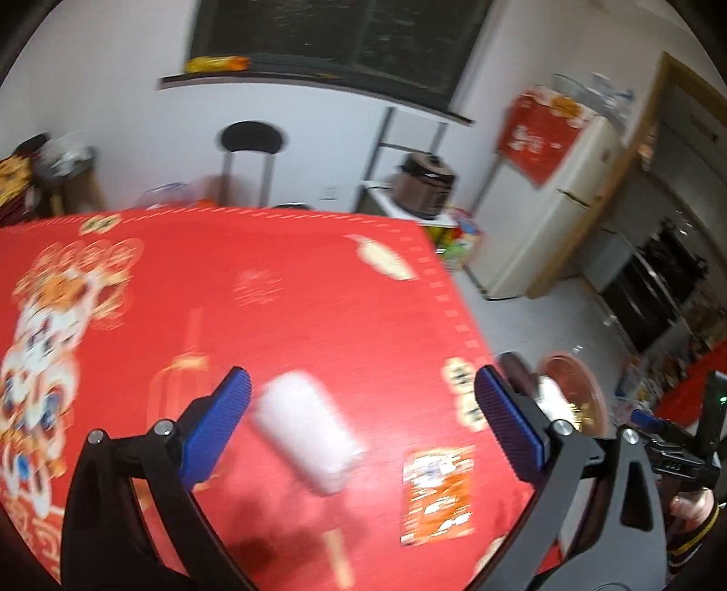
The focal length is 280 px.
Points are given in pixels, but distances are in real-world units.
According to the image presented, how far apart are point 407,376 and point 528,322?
1.747m

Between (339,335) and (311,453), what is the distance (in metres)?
0.174

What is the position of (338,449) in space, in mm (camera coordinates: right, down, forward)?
(-22, 139, 219)

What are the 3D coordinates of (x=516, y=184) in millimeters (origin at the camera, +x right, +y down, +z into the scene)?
(899, -632, 1382)

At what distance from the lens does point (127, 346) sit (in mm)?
254

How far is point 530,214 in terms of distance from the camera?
133.0 cm

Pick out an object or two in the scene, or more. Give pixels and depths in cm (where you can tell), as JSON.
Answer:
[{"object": "red tablecloth", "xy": [282, 309], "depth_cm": 36.6}, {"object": "orange wrapper", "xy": [439, 491], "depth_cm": 24.7}, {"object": "stool", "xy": [252, 137], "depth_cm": 79.7}, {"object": "wooden stick", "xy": [339, 559]}, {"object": "white crumpled packet", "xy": [309, 432], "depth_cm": 22.3}]

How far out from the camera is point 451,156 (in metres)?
1.484

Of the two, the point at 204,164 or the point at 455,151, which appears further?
the point at 455,151

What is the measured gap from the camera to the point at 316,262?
445mm

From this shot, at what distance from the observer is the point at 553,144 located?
1087 mm

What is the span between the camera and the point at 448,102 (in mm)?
1313

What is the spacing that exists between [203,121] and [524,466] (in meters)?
1.323

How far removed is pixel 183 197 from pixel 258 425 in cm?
118.3

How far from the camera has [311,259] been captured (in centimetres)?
44.7

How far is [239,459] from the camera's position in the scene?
0.225m

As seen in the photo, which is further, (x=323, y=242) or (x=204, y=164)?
(x=204, y=164)

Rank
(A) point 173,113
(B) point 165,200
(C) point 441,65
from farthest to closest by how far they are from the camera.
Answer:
(C) point 441,65 > (B) point 165,200 > (A) point 173,113
